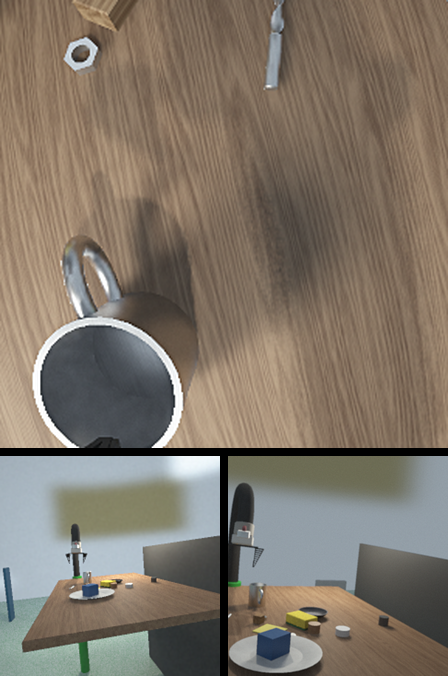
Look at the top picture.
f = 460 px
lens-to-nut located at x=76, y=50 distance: 26.3 cm
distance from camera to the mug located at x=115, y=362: 26.1 cm
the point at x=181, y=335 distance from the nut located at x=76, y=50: 18.1 cm
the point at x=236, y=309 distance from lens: 26.3 cm
